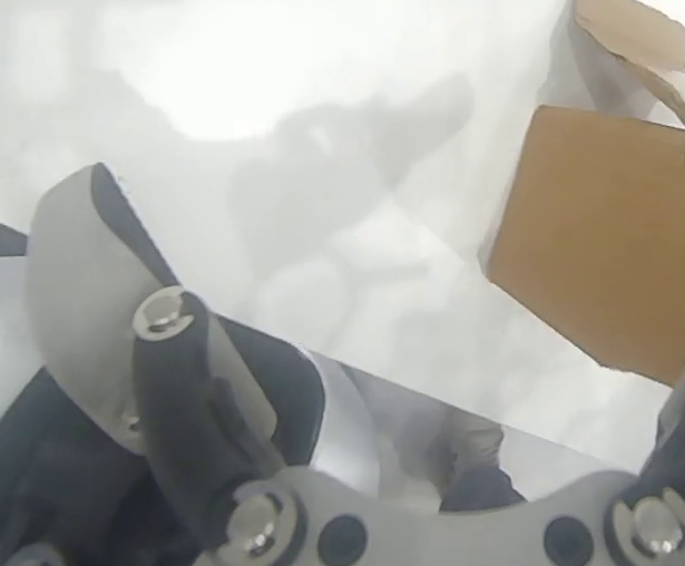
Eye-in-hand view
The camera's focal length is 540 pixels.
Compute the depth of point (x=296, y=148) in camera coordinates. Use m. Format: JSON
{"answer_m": 0.196}
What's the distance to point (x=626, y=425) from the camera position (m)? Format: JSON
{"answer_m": 0.319}
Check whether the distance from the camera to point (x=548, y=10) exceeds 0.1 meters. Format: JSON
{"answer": true}
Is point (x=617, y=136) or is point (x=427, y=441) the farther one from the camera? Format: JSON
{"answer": "point (x=427, y=441)"}
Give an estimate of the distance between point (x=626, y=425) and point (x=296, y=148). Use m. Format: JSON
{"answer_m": 0.264}
